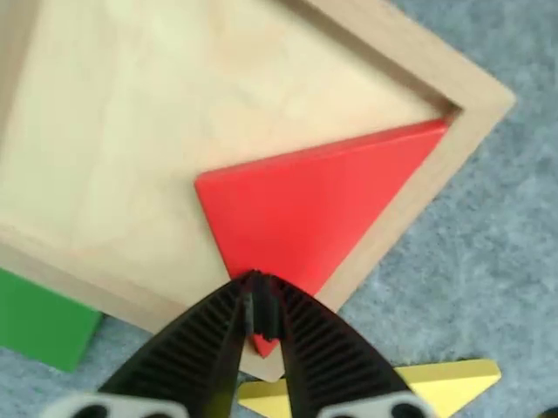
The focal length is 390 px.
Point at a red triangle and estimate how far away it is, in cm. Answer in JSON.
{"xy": [288, 215], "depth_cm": 11.0}
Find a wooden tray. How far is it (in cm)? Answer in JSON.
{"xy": [131, 96], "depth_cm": 10.4}
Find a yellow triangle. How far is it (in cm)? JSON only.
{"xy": [448, 385], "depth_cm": 13.8}
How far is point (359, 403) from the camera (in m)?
0.07
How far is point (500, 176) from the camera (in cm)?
11.3
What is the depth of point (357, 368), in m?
0.08
